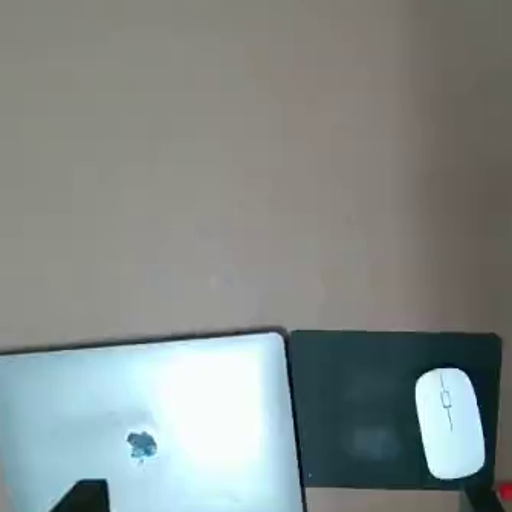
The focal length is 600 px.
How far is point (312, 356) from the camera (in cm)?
58.4
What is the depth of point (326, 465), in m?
0.601
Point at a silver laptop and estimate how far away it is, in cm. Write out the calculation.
Pixel: (184, 422)
Endpoints: (1, 456), (293, 432)
Apparent size = √((293 − 1)² + (456 − 432)²) = 293 px
Actual size ≈ 30.6 cm
Distance from the camera = focal length × actual size / apparent size = 600 × 30.6 / 293 = 62.7 cm
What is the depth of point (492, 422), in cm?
58.5
